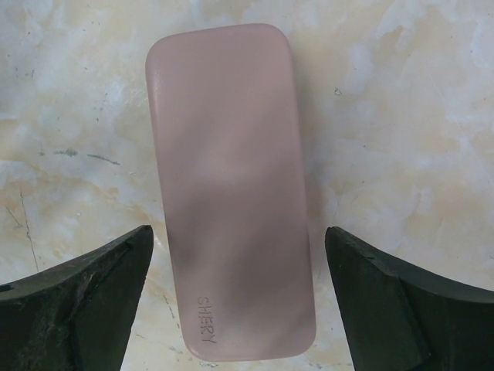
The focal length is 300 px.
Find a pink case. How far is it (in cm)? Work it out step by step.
Pixel: (221, 85)
Edge pixels: (162, 202), (304, 186)
Span in the image = √((304 − 162)² + (202 − 186)²) = 143 px
Real span ≈ 6.7 cm
Depth = focal length × real span ÷ span in the image = 300 × 6.7 ÷ 143 = 14.1 cm
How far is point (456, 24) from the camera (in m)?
0.155
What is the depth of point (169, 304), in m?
0.182
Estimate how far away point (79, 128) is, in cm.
17.3
